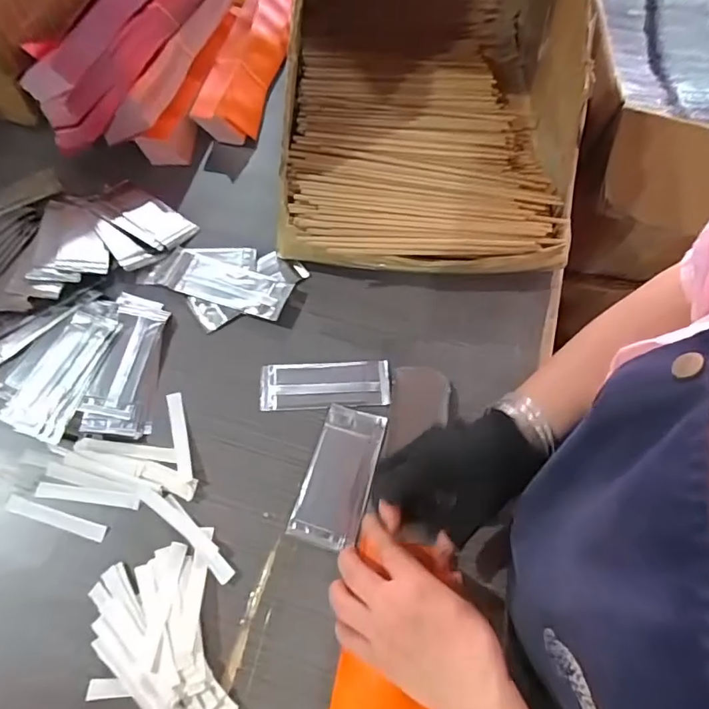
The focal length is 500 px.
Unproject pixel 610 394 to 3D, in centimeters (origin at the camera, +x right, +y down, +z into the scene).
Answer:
(15.5, 2.4, 30.2)

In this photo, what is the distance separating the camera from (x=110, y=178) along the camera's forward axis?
23.14 inches

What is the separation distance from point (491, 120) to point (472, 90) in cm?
5.3

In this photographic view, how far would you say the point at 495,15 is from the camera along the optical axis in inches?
27.92

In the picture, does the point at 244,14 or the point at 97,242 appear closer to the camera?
the point at 97,242

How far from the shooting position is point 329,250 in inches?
19.61

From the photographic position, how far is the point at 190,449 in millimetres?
453

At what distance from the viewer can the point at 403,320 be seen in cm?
52.5

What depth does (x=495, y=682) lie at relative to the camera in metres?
0.30

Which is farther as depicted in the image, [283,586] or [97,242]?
[97,242]

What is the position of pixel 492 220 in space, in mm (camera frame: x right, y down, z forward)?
(141, -138, 508)

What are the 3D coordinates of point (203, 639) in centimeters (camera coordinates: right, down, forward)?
(-11.8, 22.2, 38.8)

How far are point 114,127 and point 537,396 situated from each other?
55.3cm

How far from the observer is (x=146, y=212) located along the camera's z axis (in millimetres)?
563

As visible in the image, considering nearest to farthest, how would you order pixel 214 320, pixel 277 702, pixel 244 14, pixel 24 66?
pixel 277 702, pixel 214 320, pixel 24 66, pixel 244 14

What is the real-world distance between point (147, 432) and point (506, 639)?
35.5cm

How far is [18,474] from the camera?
44.1cm

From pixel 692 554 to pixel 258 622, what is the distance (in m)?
0.32

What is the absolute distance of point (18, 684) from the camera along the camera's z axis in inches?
14.80

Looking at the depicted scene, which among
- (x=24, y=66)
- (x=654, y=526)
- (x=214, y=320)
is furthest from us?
(x=24, y=66)

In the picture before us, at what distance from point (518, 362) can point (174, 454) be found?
1.123ft

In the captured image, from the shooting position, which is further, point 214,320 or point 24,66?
point 24,66

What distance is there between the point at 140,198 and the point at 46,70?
0.17 meters
